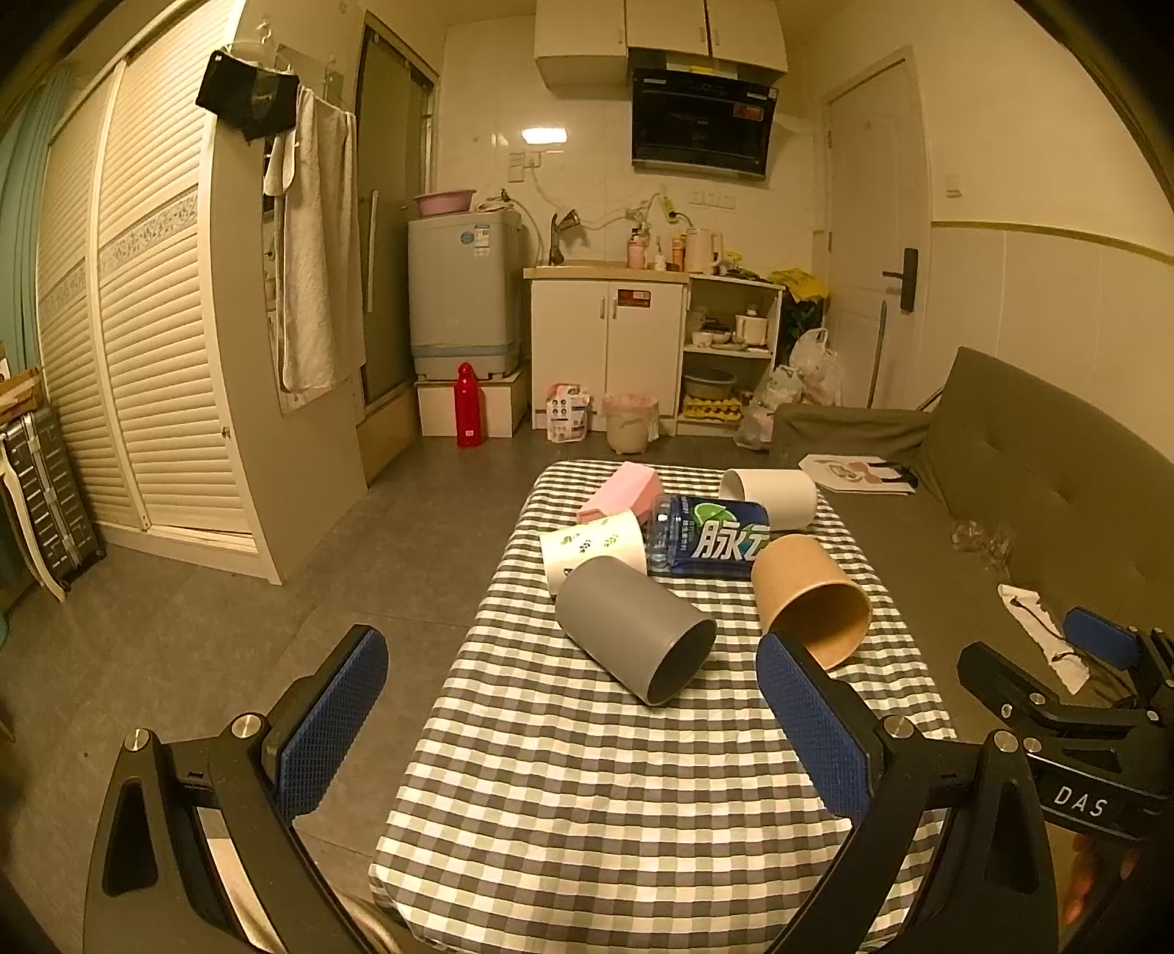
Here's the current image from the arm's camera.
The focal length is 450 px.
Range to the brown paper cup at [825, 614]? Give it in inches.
12.8
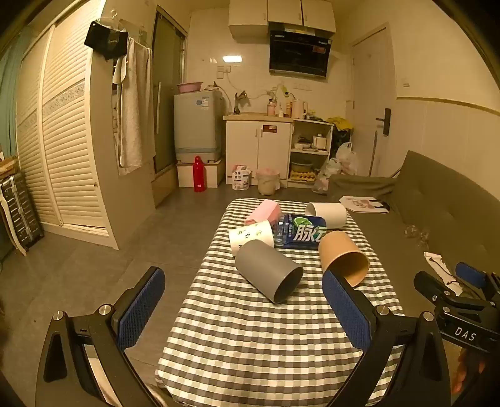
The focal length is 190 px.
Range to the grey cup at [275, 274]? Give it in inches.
10.3
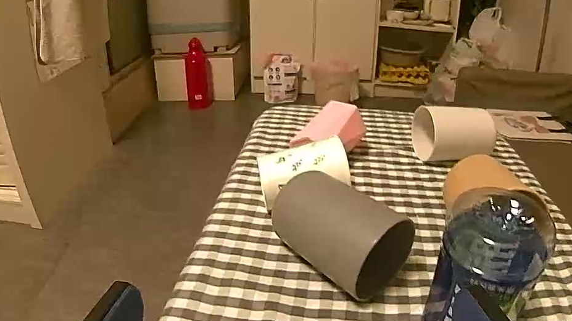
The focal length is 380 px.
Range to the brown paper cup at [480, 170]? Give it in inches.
12.0
